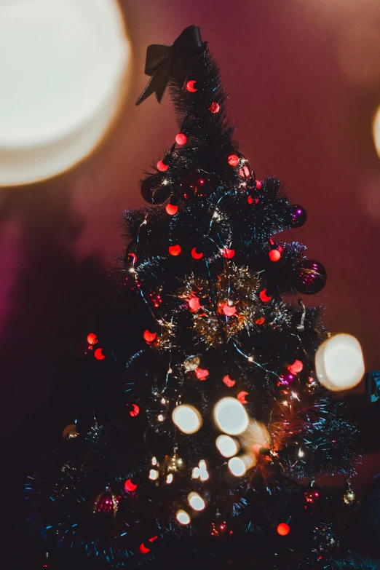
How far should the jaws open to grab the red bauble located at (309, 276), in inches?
2.4 inches
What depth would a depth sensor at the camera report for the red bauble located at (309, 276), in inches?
The depth is 24.6 inches.
